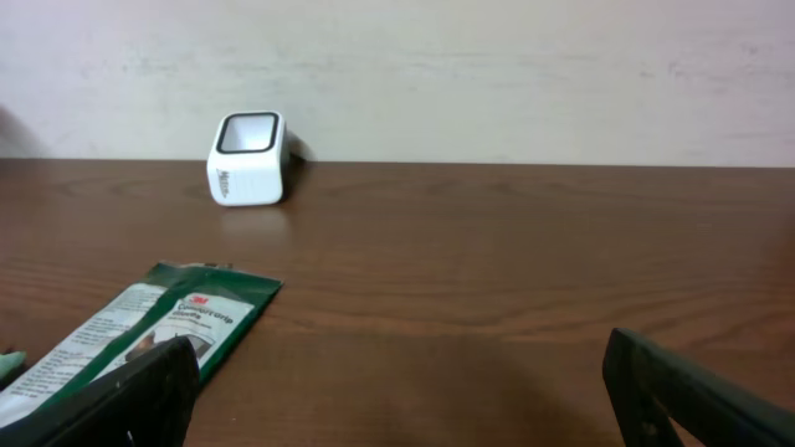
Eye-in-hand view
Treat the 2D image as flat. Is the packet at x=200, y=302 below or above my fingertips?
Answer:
Above.
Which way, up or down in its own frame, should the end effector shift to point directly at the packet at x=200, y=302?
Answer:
Down.
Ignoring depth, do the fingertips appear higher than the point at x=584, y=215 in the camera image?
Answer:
No.
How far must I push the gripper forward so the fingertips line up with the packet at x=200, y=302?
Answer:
Roughly 7.9 in.
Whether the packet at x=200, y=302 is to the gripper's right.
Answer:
No
